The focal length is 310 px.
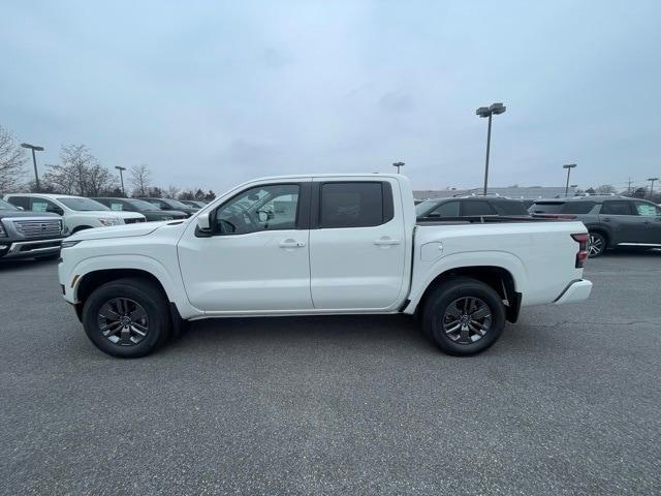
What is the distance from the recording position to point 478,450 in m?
2.09

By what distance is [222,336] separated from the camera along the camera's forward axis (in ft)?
12.5

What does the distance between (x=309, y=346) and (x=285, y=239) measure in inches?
51.1

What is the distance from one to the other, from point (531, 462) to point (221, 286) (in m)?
2.88

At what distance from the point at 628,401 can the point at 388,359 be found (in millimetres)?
1974

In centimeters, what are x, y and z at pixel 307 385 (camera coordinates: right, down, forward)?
(-21, 125, 280)

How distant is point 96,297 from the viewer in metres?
3.16

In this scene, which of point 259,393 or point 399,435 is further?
point 259,393

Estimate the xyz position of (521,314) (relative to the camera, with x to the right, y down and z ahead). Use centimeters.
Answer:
(282, 99, 457)

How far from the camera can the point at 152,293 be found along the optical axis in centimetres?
322

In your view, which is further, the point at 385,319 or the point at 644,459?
the point at 385,319

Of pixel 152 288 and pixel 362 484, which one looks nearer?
pixel 362 484

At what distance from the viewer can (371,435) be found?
2215mm

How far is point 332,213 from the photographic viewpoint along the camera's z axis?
3262 mm

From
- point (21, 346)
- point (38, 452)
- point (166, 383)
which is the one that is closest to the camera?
point (38, 452)

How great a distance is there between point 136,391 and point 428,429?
2478 mm

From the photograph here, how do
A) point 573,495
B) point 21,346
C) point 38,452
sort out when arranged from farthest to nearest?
1. point 21,346
2. point 38,452
3. point 573,495

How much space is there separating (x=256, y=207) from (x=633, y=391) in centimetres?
387

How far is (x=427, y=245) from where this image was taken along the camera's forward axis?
124 inches

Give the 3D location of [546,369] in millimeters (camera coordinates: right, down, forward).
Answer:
(2145, 1203, 3061)

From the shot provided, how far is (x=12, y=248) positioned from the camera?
7133 mm

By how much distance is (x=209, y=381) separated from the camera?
2.87m

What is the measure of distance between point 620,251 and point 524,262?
9.97 metres
